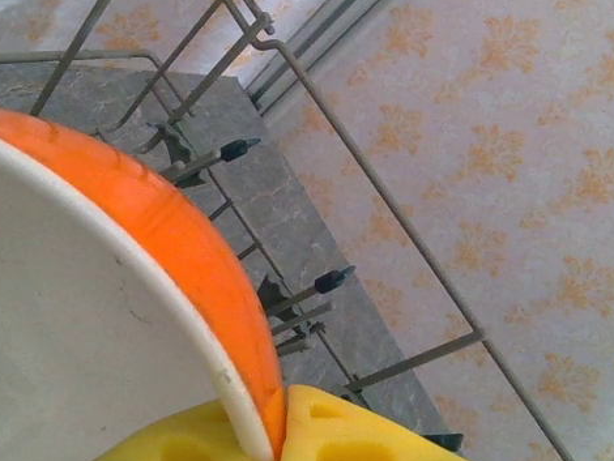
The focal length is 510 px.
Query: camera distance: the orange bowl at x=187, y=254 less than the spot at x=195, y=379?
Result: Yes.
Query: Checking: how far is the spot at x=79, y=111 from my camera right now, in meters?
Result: Maybe 0.357 m.
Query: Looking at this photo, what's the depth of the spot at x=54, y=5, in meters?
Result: That's 0.324 m.
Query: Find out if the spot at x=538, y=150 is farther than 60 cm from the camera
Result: No.
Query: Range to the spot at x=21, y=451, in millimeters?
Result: 117 mm.
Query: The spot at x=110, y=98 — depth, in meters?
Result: 0.387 m or so.
